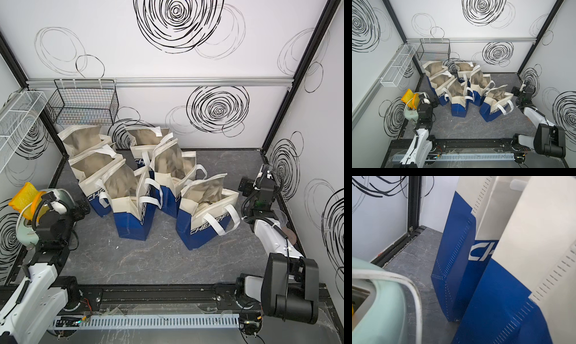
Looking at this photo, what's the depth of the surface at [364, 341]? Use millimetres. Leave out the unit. 107
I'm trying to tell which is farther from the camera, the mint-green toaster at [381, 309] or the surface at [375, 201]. surface at [375, 201]
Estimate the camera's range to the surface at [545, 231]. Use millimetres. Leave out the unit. 110
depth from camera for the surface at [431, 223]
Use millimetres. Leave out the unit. 599
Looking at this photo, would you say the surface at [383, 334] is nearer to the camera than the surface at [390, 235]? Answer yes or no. yes
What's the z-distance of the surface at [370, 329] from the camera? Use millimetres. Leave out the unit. 113
